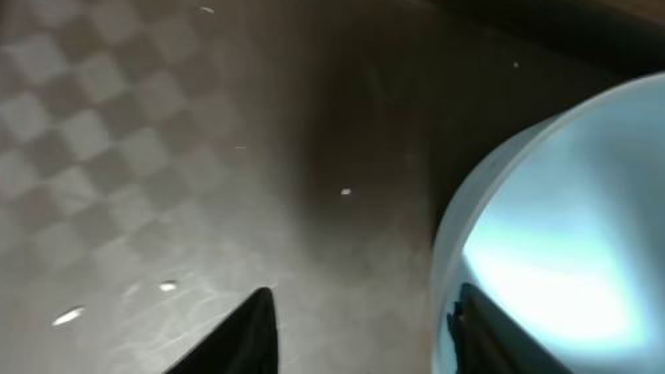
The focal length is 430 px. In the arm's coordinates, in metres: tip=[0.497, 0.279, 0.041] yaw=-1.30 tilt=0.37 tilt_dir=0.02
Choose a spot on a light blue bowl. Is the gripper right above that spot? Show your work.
Light blue bowl: at (614, 227)
Spot straight below the gripper: (345, 262)
Offset right in the picture ~ 0.085 m
Offset up in the picture ~ 0.013 m
Picture right, in the arm's axes = (cos(yaw), sin(yaw)) = (cos(-1.30), sin(-1.30)) = (0.267, -0.964)
Picture up, in the arm's axes = (-sin(yaw), cos(yaw)) = (0.964, 0.267)
Move = offset right * picture right + offset up * picture up = 0.085 * (0.267, -0.964) + 0.013 * (0.964, 0.267) = (0.035, -0.078) m
Goal = tip + move = (0.497, 0.279) + (0.035, -0.078) = (0.532, 0.201) m
Distance to move = sqrt(0.035**2 + (-0.078)**2) = 0.085 m
Lined up (within 0.02 m)? 0.085 >= 0.02, so no
